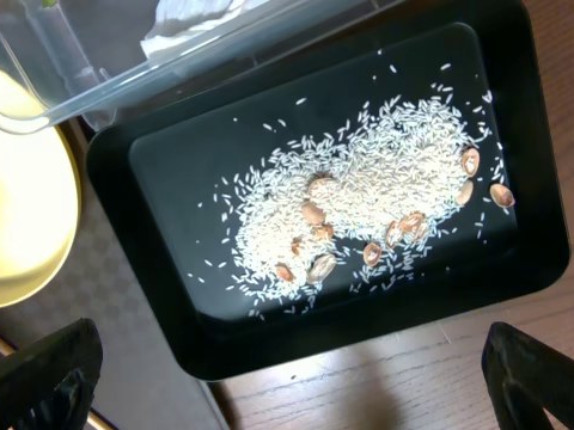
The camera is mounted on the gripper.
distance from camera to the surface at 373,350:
31.2 cm.
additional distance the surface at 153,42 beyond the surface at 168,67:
6.2 cm.
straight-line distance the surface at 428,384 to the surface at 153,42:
32.5 cm.
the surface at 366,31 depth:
24.4 cm.
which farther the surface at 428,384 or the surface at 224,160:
The surface at 428,384.
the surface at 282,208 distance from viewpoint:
28.0 cm.
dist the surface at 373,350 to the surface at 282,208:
13.9 cm.
